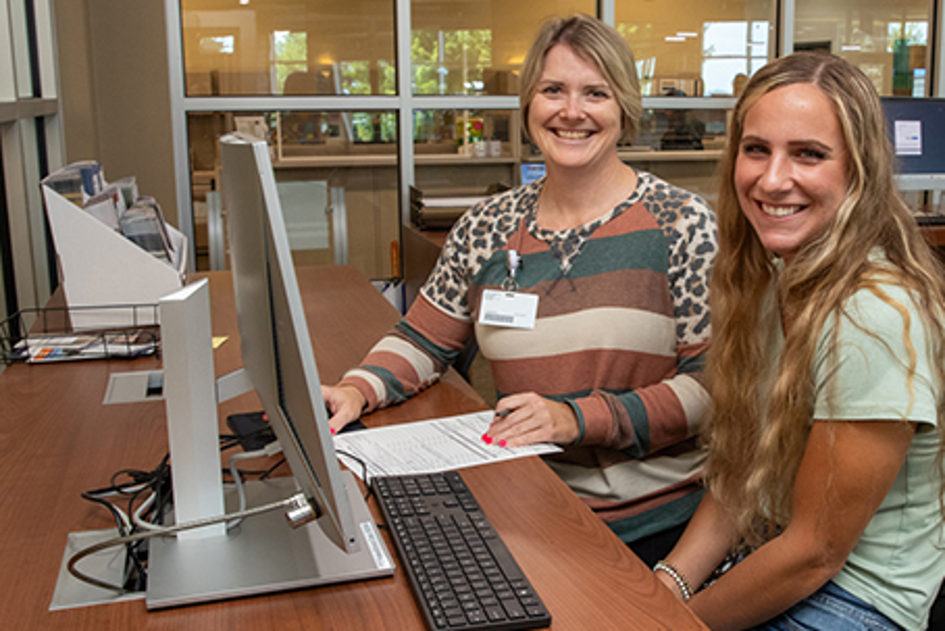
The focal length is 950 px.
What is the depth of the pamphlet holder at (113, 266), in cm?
187.9
